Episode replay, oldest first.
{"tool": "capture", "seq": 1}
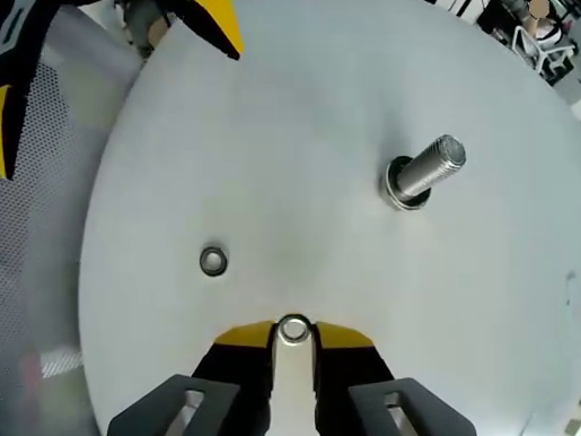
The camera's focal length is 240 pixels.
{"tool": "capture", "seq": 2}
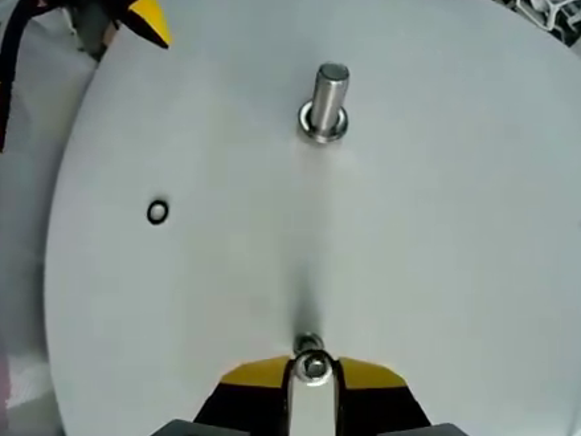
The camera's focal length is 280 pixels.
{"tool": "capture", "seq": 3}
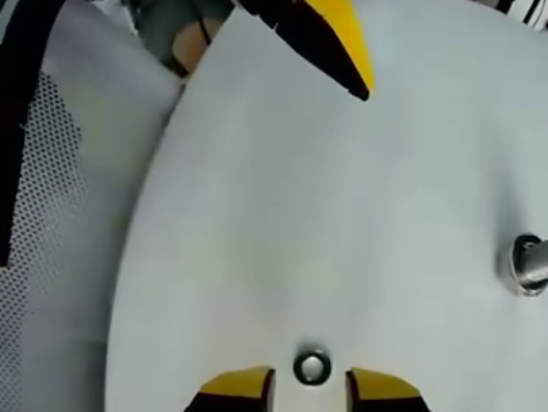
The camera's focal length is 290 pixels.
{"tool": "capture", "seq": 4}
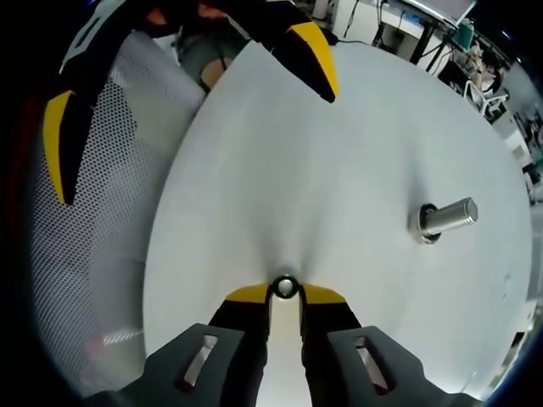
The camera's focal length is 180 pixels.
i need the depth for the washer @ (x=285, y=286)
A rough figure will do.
116 millimetres
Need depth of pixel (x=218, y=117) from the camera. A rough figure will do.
161 millimetres
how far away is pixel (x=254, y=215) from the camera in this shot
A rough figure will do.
134 millimetres
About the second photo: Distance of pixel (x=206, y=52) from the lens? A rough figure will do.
227 millimetres
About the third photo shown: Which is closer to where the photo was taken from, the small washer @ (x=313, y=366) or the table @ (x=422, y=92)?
the small washer
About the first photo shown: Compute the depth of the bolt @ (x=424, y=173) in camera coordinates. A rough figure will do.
111 millimetres
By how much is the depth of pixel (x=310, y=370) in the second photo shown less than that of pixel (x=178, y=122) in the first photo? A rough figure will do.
49 millimetres
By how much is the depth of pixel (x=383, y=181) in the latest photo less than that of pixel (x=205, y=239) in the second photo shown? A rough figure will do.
43 millimetres
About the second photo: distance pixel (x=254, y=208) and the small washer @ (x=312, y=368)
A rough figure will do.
111 millimetres
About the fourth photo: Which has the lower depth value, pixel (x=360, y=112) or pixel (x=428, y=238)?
pixel (x=428, y=238)
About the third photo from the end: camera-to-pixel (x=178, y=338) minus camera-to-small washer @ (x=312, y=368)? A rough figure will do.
53 millimetres
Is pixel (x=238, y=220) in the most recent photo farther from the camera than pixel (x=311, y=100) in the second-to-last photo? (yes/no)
no
